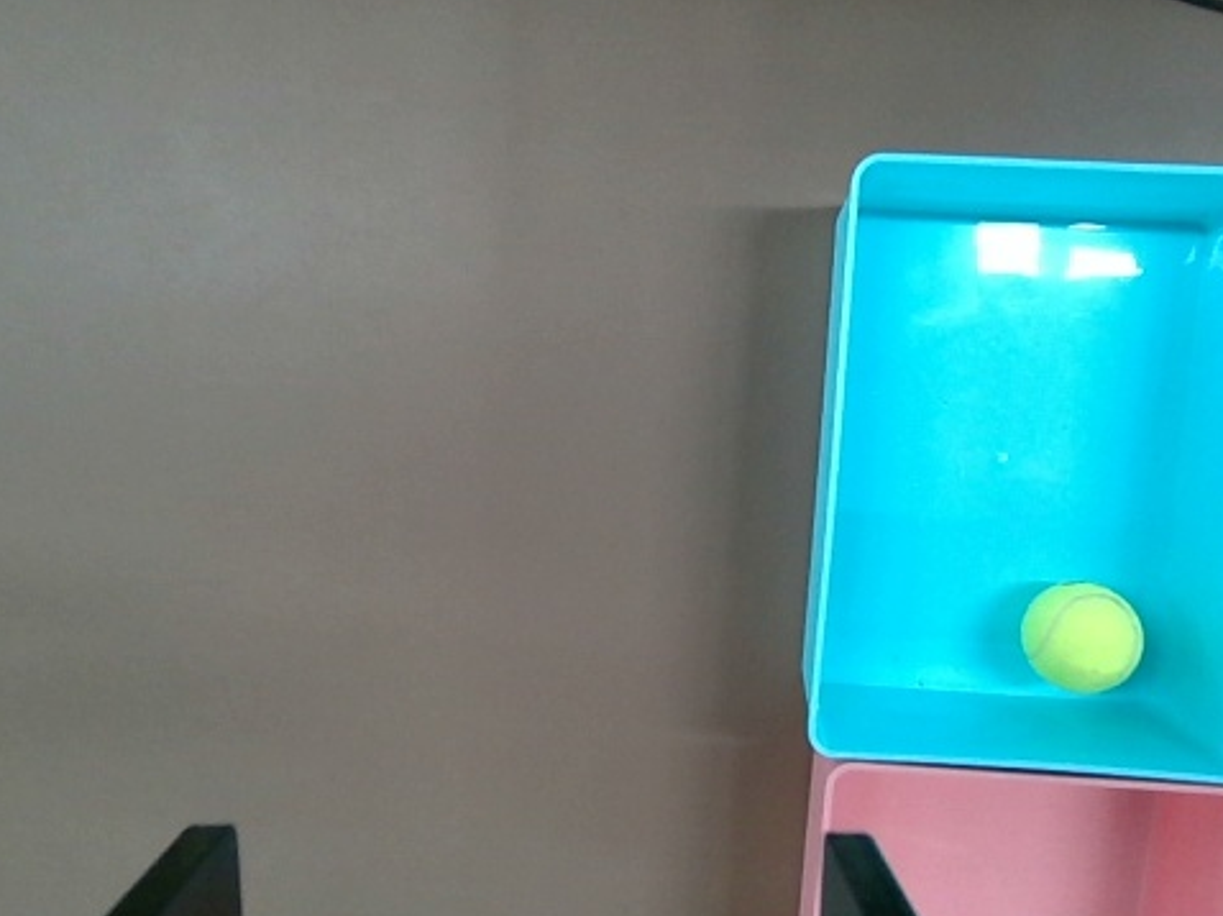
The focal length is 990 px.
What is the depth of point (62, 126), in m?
0.625
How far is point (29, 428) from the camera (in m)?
0.651
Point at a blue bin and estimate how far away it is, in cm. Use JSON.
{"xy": [1073, 351], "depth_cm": 60.5}
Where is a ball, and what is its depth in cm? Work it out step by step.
Pixel: (1078, 633)
Opposite edges: (1082, 584), (1082, 692)
Apparent size = 692 − 584 = 108 px
True size ≈ 6.3 cm
Distance from the camera = focal length × true size / apparent size = 990 × 6.3 / 108 = 57.8 cm
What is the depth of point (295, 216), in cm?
62.3
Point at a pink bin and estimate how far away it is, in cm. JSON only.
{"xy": [1114, 886], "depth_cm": 64.1}
